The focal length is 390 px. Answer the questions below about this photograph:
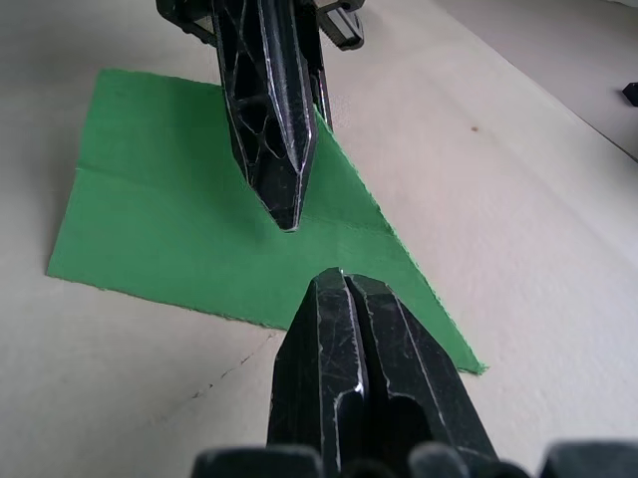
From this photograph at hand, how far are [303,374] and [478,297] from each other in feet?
0.310

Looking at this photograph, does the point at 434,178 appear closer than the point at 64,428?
No

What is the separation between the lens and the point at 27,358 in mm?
113

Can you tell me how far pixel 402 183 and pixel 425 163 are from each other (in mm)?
17

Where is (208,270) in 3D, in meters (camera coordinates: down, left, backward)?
(0.011, 0.036, -0.127)

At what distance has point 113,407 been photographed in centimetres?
10.9

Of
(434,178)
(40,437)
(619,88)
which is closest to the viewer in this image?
(40,437)

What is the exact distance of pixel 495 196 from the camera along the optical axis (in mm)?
164

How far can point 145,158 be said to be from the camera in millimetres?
130

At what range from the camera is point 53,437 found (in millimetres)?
104

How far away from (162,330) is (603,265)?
0.541 feet

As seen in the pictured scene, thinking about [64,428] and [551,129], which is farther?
[551,129]

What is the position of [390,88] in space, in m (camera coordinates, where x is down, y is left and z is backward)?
(-0.073, -0.035, -0.192)

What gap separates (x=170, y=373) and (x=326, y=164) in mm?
81

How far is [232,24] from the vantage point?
0.109 metres

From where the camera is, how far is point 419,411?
57mm

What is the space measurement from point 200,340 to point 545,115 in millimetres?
196

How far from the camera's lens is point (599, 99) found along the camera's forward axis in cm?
21.4

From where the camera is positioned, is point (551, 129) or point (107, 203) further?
point (551, 129)

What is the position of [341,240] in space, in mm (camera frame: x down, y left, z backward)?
(2, -7, -131)

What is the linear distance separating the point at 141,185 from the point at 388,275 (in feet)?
0.289

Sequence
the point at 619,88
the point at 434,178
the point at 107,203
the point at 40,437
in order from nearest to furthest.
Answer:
the point at 40,437
the point at 107,203
the point at 434,178
the point at 619,88

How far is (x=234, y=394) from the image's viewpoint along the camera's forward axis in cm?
11.3
